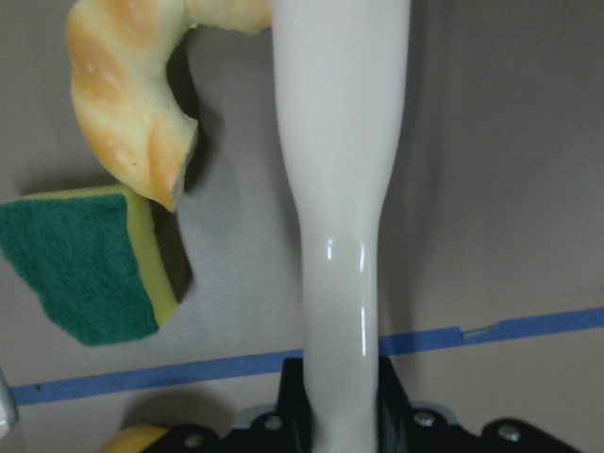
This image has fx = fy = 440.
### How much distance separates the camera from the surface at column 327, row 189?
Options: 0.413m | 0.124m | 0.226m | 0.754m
0.124m

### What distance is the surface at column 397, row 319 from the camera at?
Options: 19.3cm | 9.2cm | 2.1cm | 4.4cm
19.3cm

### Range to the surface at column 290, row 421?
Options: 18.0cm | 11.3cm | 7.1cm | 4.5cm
11.3cm

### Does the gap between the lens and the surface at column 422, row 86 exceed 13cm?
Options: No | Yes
Yes

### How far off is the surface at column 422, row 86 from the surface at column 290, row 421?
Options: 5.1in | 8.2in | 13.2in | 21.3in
5.1in

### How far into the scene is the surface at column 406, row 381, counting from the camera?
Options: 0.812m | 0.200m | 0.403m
0.200m

